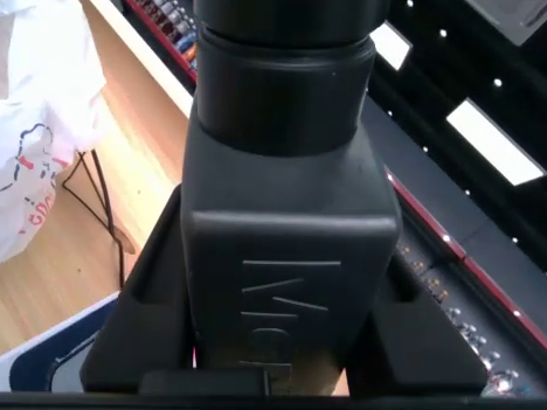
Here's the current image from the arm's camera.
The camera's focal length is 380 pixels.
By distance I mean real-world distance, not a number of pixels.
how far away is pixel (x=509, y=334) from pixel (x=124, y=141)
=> About 84.4 inches
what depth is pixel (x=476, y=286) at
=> About 78.9 inches
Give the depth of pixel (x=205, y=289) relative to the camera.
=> About 2.7 inches
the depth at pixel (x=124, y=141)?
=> About 19.1 inches
